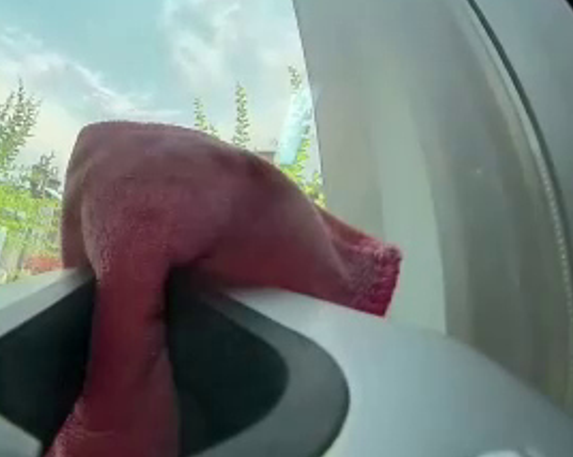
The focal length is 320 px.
Operator: Let me know the depth of the spot at pixel [240, 295].
(1) 0.093 m (2) 0.193 m
Robot: (1)
Operator: Going by depth from the camera, is the spot at pixel [112, 332] the nearer one relative to the spot at pixel [353, 265]?
(1) No (2) Yes
Robot: (2)
Operator: need distance the spot at pixel [240, 295] to the spot at pixel [112, 332]
(1) 0.043 m (2) 0.093 m
Robot: (1)
Operator: The spot at pixel [80, 400] — depth?
(1) 0.021 m (2) 0.045 m (3) 0.010 m (4) 0.097 m
Robot: (4)
Operator: Please give distance of the spot at pixel [80, 400] from the spot at pixel [131, 244].
(1) 0.041 m (2) 0.060 m
Robot: (2)
Operator: What's the distance from my viewpoint to the spot at pixel [95, 338]?
(1) 0.096 m (2) 0.047 m (3) 0.011 m (4) 0.023 m
Robot: (1)
